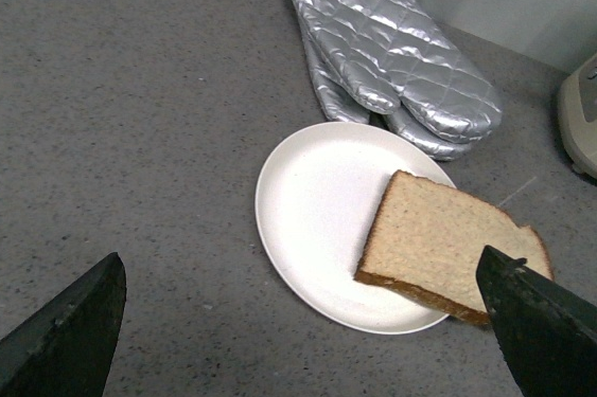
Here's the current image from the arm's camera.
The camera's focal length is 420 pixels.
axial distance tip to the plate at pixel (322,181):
246 millimetres
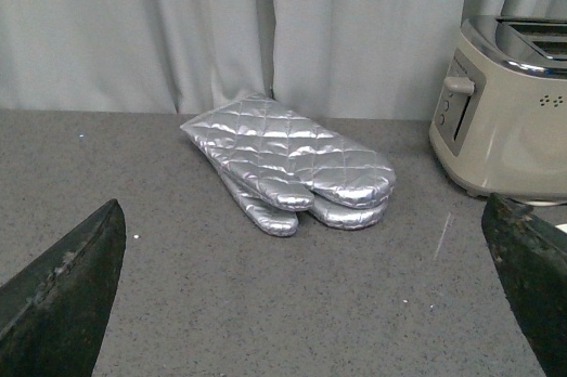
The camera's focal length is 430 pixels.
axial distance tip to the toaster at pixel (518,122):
322 millimetres
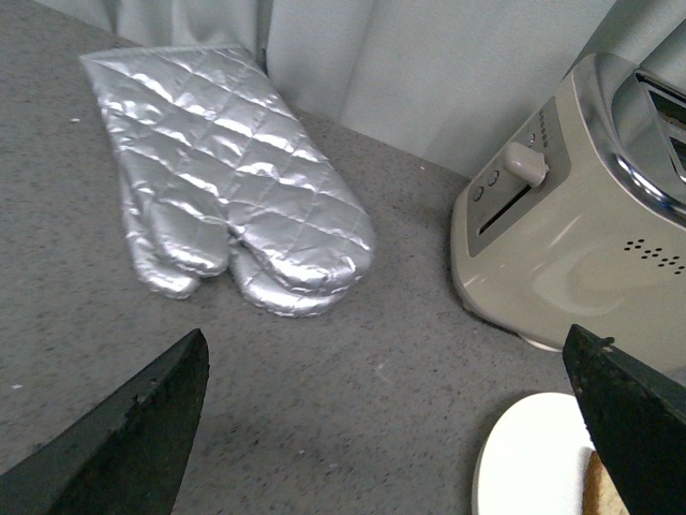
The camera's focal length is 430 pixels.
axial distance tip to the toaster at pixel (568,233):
169 millimetres
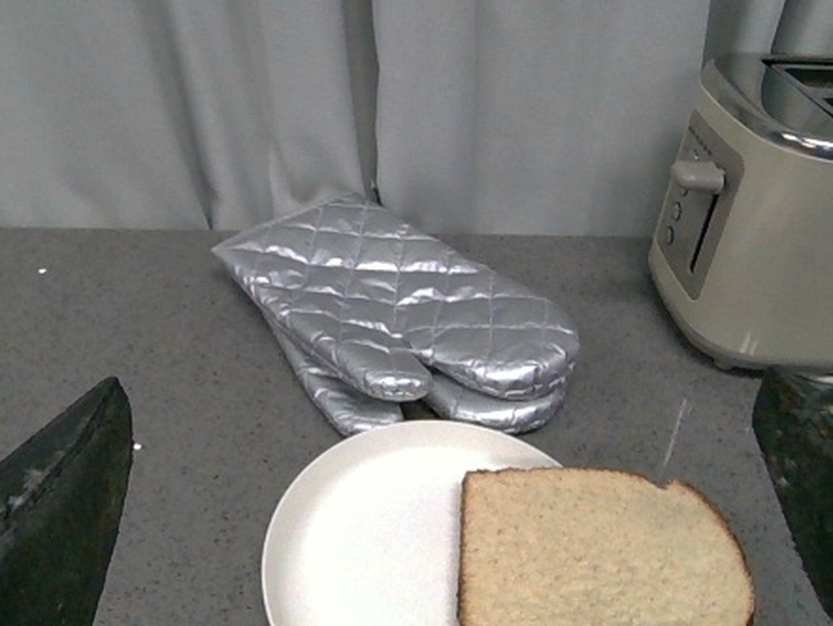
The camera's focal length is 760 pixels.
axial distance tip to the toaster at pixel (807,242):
321 millimetres
